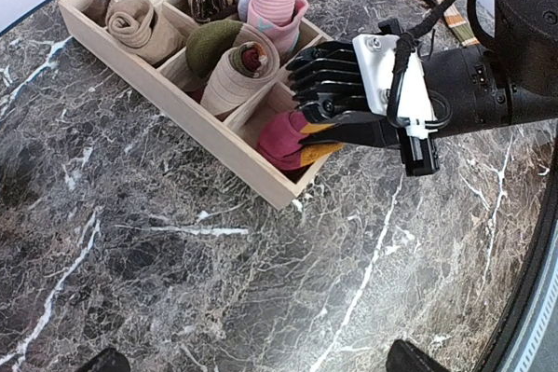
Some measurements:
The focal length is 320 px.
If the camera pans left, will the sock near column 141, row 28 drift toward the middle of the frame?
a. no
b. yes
b. yes
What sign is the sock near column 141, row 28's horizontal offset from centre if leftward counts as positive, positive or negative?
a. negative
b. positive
b. positive
